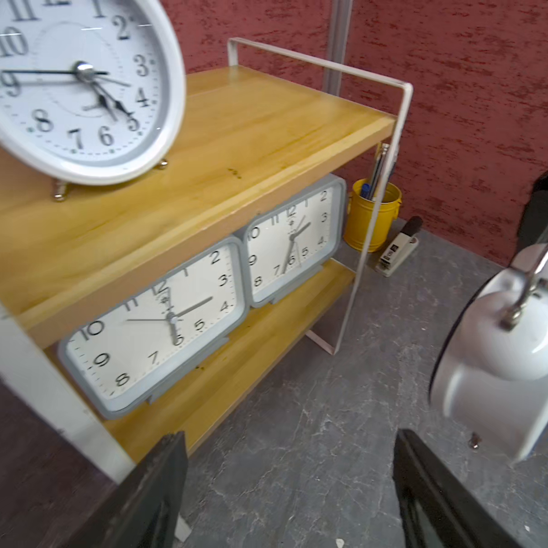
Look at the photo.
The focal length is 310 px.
Operator: Need the left-right offset of the clock at <64, 75> wrt the fingertips. (Unit: cm)
Robot: Left: 8.9 centimetres.
Operator: Robot, how far are your fingertips from the white frame post at <234, 42>? (Unit: cm)
Robot: 36.7 centimetres.
Operator: In image space from the wrist cam, does the gripper go up or down toward the clock at <64, 75>?
Robot: Up.
Operator: From the fingertips, how far forward (along the gripper axis) is the clock at <64, 75>? (Unit: cm)
Robot: 8.0 centimetres.
